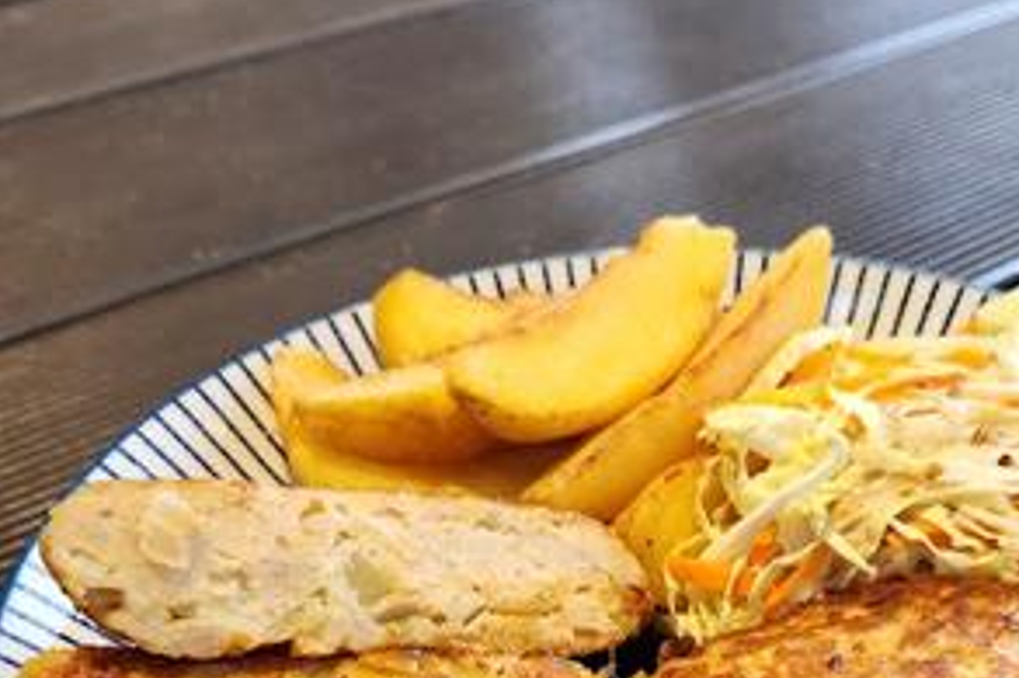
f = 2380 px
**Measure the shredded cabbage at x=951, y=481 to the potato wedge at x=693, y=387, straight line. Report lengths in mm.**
54

